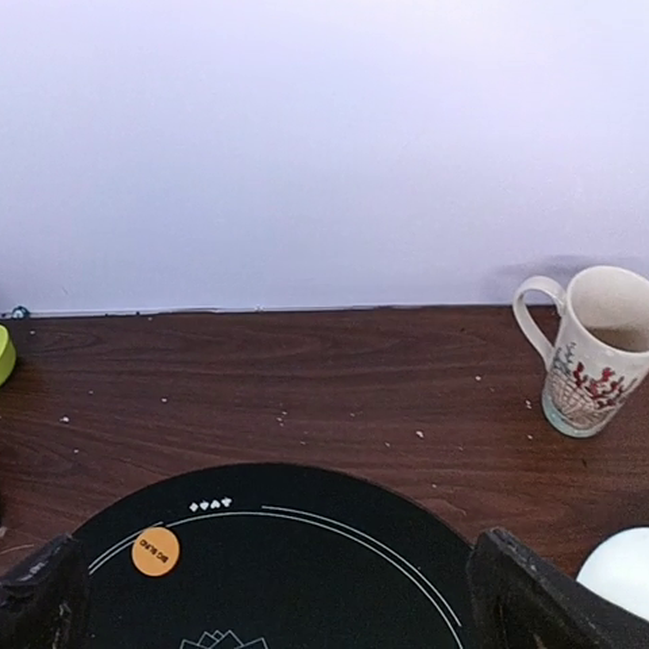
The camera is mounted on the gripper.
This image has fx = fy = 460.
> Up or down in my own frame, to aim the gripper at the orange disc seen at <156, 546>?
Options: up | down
down
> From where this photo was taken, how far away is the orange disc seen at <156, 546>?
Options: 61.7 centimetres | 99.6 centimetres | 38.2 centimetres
38.2 centimetres
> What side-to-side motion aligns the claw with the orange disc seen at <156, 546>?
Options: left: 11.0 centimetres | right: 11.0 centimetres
left: 11.0 centimetres
